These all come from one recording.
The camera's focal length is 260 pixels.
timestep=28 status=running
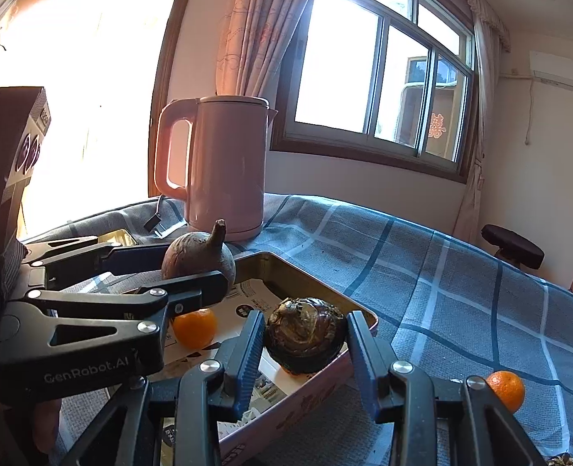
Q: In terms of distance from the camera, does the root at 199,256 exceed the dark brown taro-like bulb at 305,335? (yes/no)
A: yes
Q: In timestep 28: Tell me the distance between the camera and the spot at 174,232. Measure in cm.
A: 41.2 cm, roughly.
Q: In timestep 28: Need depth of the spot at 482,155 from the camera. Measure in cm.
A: That's 172.3 cm.
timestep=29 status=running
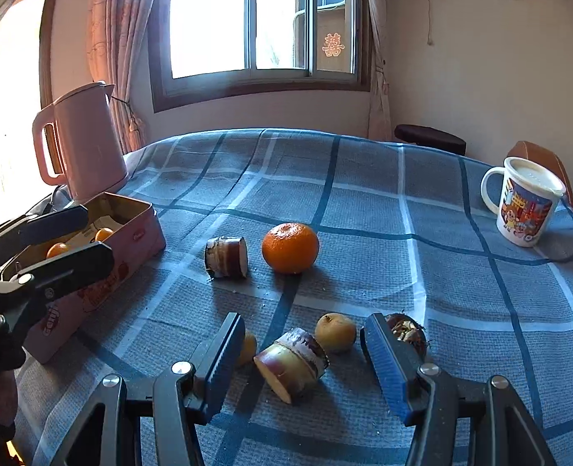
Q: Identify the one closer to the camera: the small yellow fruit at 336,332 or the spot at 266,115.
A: That's the small yellow fruit at 336,332.
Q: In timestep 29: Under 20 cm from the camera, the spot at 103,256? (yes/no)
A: yes
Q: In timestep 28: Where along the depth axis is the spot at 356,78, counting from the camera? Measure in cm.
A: Somewhere near 125.6 cm.
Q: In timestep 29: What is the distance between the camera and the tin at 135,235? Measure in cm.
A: It's about 21.9 cm away.
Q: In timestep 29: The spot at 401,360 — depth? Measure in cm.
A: It's 7.4 cm away.
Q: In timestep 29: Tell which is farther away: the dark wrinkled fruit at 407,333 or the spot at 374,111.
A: That would be the spot at 374,111.
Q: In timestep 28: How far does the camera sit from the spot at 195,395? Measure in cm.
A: Approximately 5.9 cm.
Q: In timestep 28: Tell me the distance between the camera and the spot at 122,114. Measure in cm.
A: Close to 83.2 cm.
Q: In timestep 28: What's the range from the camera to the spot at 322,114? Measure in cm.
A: The spot at 322,114 sits about 127.4 cm away.
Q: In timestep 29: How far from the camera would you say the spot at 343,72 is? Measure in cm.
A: I'd estimate 181.1 cm.
